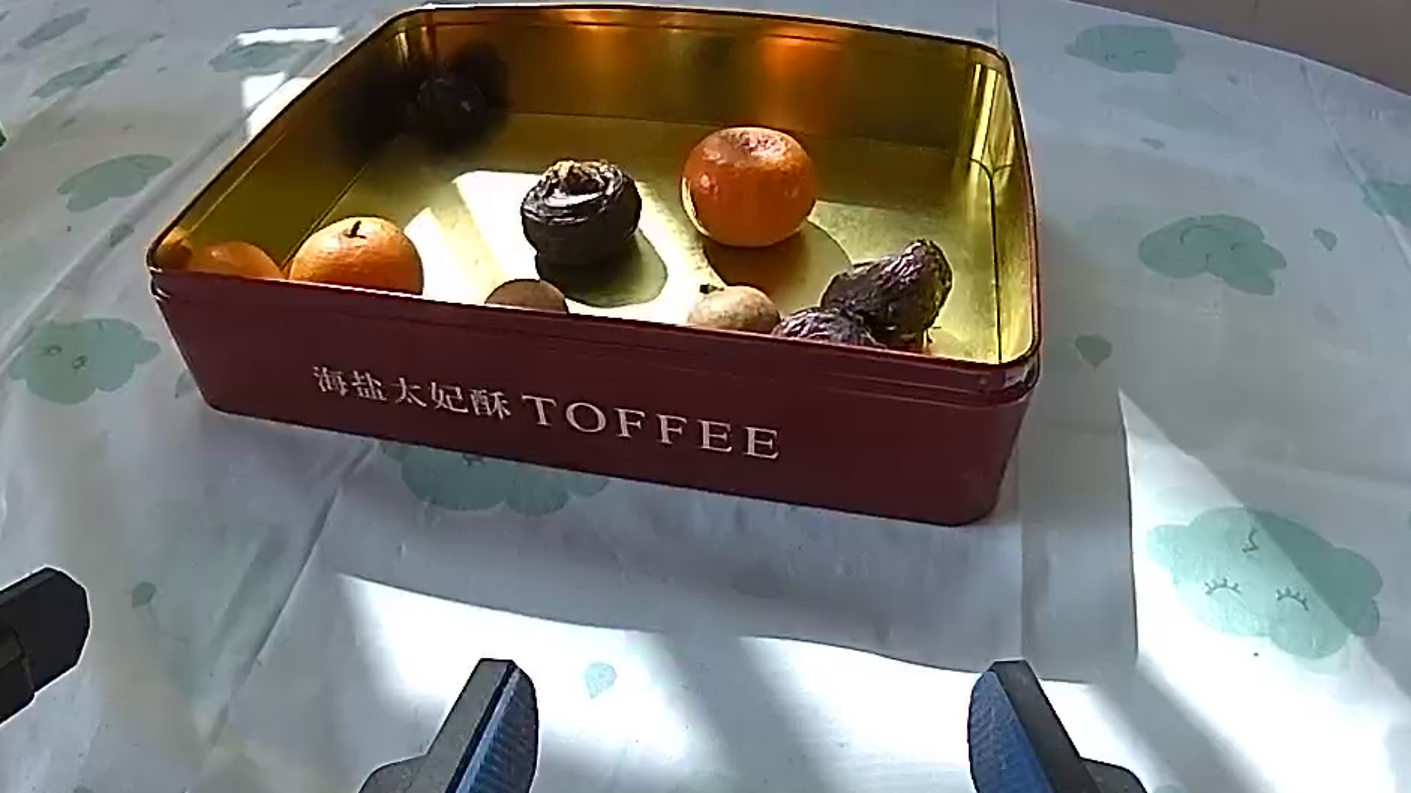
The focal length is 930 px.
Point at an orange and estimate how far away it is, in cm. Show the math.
Pixel: (742, 179)
Edges: (683, 187), (816, 187)
Apparent size = 816 − 683 = 133 px
True size ≈ 4.2 cm
Distance = focal length × true size / apparent size = 930 × 4.2 / 133 = 29.4 cm
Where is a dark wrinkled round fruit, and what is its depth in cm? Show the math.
Pixel: (585, 206)
Edges: (521, 215), (639, 215)
Apparent size = 639 − 521 = 118 px
True size ≈ 3.7 cm
Distance = focal length × true size / apparent size = 930 × 3.7 / 118 = 29.2 cm
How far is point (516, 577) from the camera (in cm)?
20.8
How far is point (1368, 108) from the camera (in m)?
0.407
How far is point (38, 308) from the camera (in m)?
0.276
